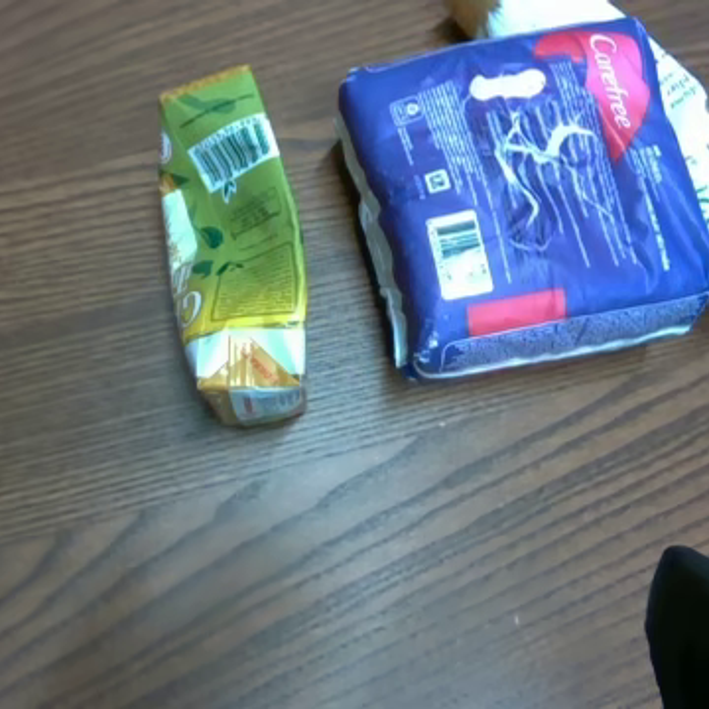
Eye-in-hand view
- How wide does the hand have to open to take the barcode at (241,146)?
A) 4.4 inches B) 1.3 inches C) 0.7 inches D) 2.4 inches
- C
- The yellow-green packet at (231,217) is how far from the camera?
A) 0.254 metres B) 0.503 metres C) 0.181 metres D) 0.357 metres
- A
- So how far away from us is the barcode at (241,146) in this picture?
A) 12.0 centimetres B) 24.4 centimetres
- B
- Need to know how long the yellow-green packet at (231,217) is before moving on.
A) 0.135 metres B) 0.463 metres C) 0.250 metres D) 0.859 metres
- A
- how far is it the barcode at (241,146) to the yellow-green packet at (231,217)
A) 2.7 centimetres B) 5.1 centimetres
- A
